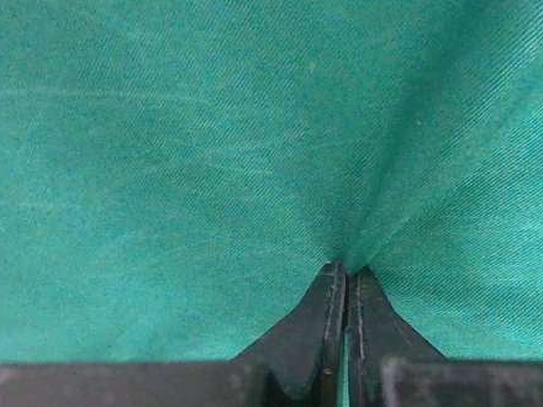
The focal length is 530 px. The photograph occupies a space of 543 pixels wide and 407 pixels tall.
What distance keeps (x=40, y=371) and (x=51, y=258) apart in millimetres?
144

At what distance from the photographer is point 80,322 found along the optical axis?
7.44 inches

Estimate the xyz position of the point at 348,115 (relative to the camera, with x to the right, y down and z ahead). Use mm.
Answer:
(17, -19, 116)

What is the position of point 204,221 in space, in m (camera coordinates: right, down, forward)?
(-0.017, 0.005, 0.147)

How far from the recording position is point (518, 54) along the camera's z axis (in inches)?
3.60

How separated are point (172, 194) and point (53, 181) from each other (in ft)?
0.11

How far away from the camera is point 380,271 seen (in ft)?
0.43

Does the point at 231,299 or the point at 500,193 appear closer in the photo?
the point at 500,193

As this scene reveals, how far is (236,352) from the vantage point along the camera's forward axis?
17.3cm

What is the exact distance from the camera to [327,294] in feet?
0.37

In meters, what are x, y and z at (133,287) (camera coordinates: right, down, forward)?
(-0.042, 0.026, 0.173)

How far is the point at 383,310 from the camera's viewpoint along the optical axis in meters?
0.10

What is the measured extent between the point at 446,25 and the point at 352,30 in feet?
0.06

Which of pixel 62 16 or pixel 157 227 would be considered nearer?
pixel 62 16

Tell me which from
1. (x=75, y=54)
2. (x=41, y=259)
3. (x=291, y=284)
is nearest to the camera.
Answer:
(x=75, y=54)

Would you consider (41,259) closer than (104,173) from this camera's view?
No

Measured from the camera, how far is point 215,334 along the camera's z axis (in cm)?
17.3

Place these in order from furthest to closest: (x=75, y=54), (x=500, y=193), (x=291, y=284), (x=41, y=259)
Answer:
(x=41, y=259)
(x=291, y=284)
(x=75, y=54)
(x=500, y=193)

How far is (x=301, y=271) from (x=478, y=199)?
2.11 inches

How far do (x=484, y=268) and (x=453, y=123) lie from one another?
0.128 feet

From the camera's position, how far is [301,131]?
0.399 ft

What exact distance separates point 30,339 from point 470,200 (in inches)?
6.43

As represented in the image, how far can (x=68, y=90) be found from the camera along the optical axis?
0.13m
